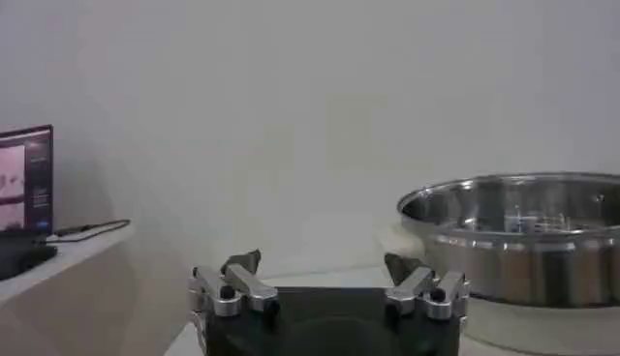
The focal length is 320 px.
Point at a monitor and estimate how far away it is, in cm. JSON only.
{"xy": [26, 168], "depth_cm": 72.9}
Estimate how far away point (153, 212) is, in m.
0.846
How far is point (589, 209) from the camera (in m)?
0.444
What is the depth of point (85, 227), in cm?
74.4
